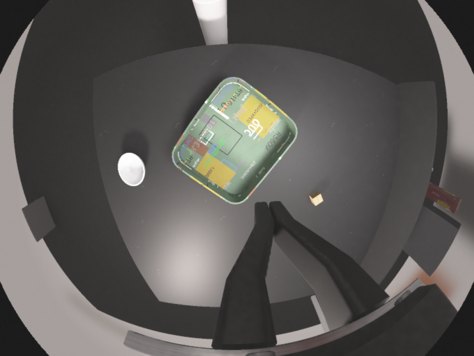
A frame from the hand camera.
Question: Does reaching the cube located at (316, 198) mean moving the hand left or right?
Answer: Right.

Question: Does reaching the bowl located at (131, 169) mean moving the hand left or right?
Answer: Left.

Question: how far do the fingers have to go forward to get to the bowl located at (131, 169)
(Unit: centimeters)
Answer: Something like 26.6 centimeters.

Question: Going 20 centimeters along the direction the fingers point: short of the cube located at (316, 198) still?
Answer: yes

